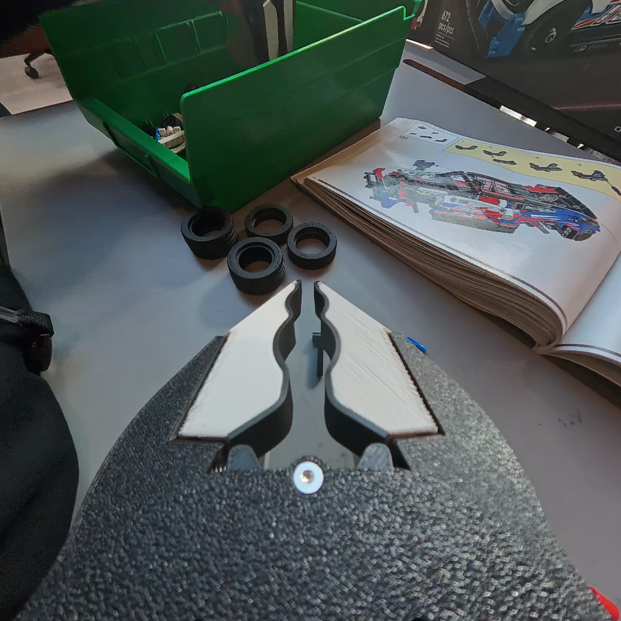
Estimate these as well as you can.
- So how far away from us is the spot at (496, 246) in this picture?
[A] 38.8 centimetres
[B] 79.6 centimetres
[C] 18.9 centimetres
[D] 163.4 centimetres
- [C] 18.9 centimetres
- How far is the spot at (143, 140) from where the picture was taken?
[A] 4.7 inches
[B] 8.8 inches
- [B] 8.8 inches
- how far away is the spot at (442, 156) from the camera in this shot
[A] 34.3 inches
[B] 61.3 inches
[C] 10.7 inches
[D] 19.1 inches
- [C] 10.7 inches
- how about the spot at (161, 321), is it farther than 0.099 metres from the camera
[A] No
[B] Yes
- [B] Yes
